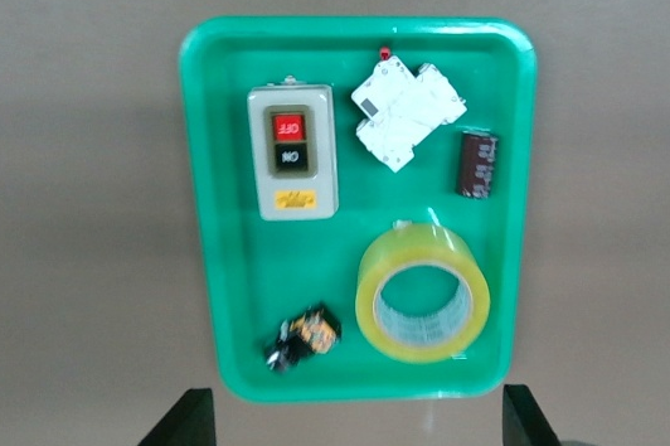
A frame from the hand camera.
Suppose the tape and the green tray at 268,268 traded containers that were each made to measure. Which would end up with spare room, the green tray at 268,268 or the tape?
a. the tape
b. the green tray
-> a
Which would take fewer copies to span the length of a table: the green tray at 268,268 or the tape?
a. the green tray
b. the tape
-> a
